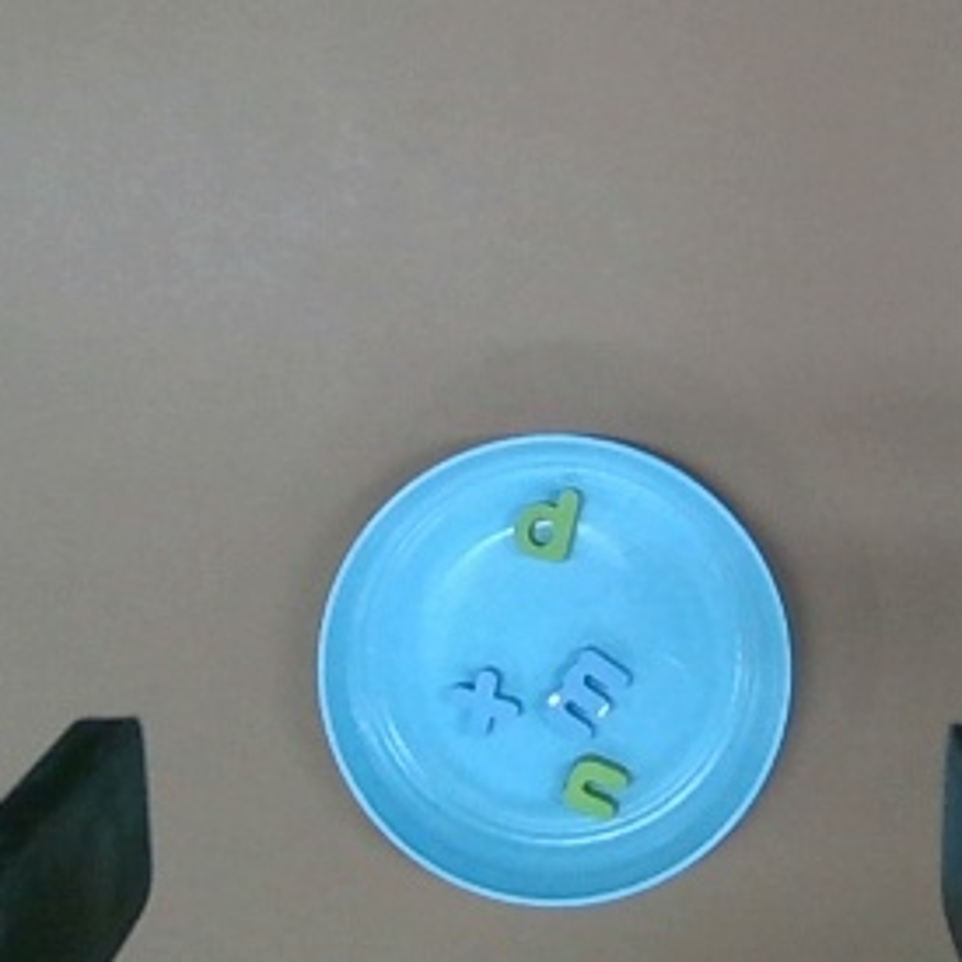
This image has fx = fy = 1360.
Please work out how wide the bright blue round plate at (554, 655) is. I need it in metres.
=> 0.199 m
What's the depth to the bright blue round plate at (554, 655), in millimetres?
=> 591 mm
